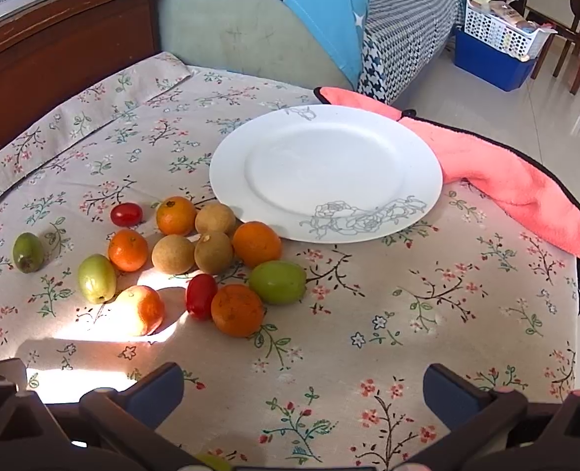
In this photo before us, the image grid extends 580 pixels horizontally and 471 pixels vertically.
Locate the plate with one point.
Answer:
(322, 145)

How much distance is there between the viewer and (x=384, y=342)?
221mm

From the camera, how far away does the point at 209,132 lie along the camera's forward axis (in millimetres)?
388

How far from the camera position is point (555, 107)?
1451 mm

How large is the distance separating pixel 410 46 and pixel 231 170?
2.352ft

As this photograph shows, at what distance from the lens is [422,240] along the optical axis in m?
0.286

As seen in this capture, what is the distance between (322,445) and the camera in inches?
6.91

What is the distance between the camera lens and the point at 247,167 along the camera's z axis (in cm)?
33.0

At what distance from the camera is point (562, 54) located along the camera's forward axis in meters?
1.808

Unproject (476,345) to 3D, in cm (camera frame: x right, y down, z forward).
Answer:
(12.7, 7.2, 21.9)

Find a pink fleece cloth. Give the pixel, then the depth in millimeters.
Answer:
(506, 174), 304 millimeters

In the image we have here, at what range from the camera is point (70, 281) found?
24.4 centimetres

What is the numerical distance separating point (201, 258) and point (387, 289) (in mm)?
127

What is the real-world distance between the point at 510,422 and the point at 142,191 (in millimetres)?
318

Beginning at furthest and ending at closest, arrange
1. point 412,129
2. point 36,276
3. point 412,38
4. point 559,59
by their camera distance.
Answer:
point 559,59 → point 412,38 → point 412,129 → point 36,276

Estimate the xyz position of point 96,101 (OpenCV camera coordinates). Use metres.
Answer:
(-0.245, -0.177, 0.404)

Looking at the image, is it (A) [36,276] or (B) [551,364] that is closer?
(B) [551,364]

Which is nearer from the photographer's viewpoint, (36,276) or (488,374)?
(488,374)

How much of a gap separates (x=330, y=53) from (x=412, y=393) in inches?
16.13
